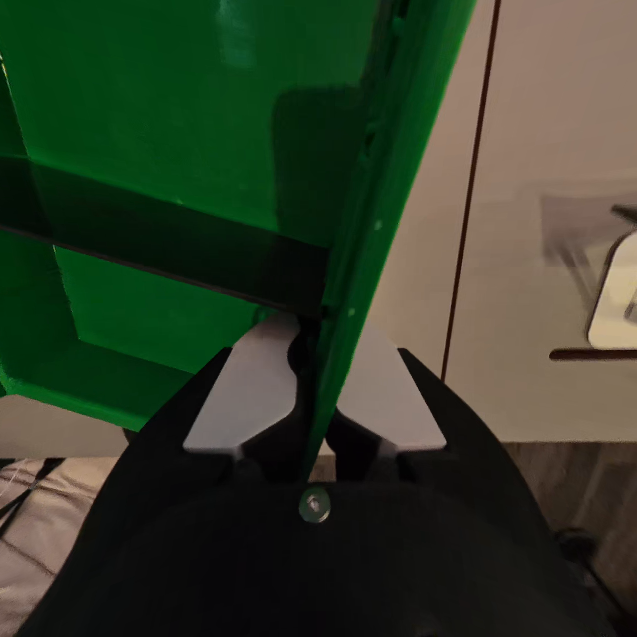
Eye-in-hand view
How far is it from point (x=354, y=369) over to point (x=337, y=247)? In cm, please. Tell me briefly. Looks like 5.4 centimetres.
Find which of point (x=451, y=292) and point (x=636, y=626) lies farther from the camera. Tell me briefly. Point (x=636, y=626), it's more distant.
I want the one farther from the camera, point (x=621, y=176) or point (x=354, y=369). Tell me briefly. My answer is point (x=621, y=176).
point (x=604, y=529) vs point (x=427, y=106), which is further away
Tell me briefly. The farther one is point (x=604, y=529).
